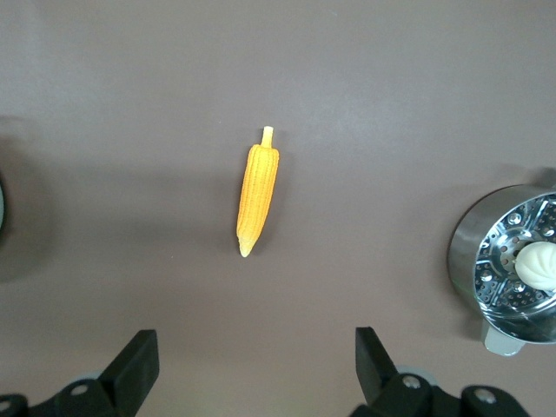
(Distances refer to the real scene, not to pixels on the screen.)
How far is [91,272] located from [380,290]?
1.663ft

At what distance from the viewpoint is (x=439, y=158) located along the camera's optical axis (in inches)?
21.30

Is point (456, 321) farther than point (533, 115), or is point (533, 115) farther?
point (456, 321)

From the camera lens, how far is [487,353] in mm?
608

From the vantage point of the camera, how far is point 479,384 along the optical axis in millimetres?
620

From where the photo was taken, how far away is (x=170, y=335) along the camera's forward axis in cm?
60.7

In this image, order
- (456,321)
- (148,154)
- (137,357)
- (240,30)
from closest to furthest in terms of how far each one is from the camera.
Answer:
(137,357)
(240,30)
(148,154)
(456,321)

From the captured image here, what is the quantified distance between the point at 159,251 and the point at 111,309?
14.4 cm

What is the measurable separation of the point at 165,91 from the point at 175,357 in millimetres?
466

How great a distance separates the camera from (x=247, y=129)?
53.7 centimetres

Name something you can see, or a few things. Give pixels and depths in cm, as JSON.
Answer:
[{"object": "corn", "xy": [257, 192], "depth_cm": 51.2}]

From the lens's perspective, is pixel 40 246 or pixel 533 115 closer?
pixel 533 115

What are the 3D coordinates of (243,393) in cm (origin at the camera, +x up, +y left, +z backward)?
(-34.7, 6.9, -62.9)

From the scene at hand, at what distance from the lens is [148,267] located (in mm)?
582

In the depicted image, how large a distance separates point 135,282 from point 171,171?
20.8cm

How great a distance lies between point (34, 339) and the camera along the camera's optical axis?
61.0 cm

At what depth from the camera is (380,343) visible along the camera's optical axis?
129 mm

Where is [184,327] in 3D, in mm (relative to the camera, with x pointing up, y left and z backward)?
(-211, 172, -603)
